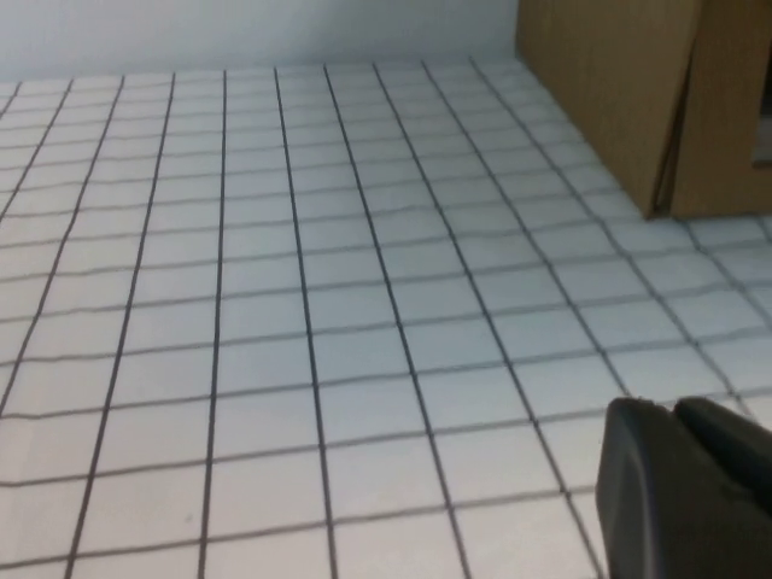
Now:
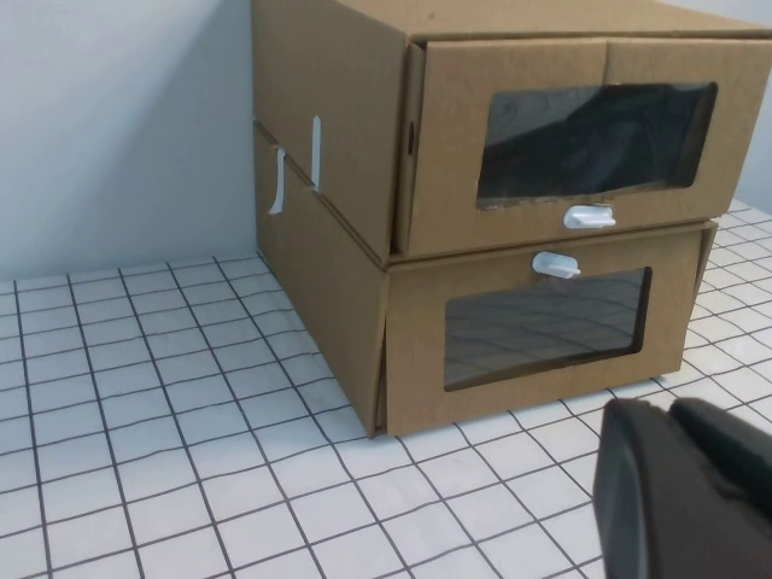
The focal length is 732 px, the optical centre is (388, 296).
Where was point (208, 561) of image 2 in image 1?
[461, 303]
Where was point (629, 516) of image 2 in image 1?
on the gripper
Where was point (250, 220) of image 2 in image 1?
[514, 12]
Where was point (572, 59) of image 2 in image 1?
out of view
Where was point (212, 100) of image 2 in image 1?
out of view
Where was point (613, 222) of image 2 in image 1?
out of view
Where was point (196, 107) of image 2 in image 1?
out of view
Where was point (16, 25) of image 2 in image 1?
out of view
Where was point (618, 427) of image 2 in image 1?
on the gripper
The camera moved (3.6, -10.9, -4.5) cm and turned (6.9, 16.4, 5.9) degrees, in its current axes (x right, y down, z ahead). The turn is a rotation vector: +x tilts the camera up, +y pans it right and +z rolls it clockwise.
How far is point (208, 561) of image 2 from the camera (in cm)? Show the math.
In image 1: (461, 303)
Lens distortion: small
Without the rotation = (461, 303) rotated by (-6.9, -16.4, -5.9) degrees = (254, 396)
Parallax in y = 396 − 561 = -165 px
Pixels from centre = 396 − 296 = 100 px
Depth = (focal length × move down − pixels from centre × move ahead) ÷ parallax = (732 × (-10.9) − 100 × (-4.5)) ÷ (-165) = (-7978.8 − (-450)) ÷ (-165) = -7528.8 ÷ (-165) = 45.6 cm
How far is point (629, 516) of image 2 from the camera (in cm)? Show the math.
In image 1: it moves with the camera, so can't triangulate
Depth ≈ 9.9 cm
